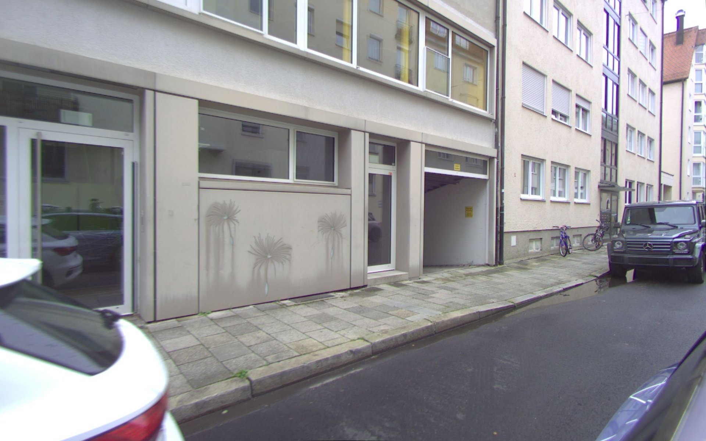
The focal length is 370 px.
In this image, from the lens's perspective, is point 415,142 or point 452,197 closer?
point 415,142

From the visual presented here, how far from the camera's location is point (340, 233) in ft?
21.4

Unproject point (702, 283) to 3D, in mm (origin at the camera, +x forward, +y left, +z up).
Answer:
(8206, -7972, -1444)

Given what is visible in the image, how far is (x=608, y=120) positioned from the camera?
59.3 feet

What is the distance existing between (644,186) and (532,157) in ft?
48.4

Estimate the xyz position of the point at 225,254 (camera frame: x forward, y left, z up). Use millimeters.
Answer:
(5188, 1736, -518)

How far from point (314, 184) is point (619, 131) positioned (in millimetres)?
17497

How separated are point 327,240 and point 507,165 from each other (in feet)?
22.2

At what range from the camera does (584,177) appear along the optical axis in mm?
15465

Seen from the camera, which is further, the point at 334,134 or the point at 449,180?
the point at 449,180

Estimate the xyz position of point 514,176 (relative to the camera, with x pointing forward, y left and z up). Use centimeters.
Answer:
(1077, -489, 113)

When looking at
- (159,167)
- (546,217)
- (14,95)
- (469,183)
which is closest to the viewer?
(159,167)

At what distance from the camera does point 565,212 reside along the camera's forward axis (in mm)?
13277

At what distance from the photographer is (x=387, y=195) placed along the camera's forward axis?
8304 millimetres

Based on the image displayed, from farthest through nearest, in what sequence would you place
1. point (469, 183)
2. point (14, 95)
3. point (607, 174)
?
point (607, 174)
point (469, 183)
point (14, 95)

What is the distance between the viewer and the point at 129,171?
479 cm

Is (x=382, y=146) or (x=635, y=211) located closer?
(x=382, y=146)

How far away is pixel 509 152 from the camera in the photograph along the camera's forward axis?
10626 mm

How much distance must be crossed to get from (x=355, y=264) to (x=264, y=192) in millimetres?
2212

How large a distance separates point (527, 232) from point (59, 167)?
1525 cm

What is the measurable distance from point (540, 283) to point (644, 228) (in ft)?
12.2

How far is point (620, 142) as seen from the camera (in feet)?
58.1

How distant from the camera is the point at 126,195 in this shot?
4746 mm
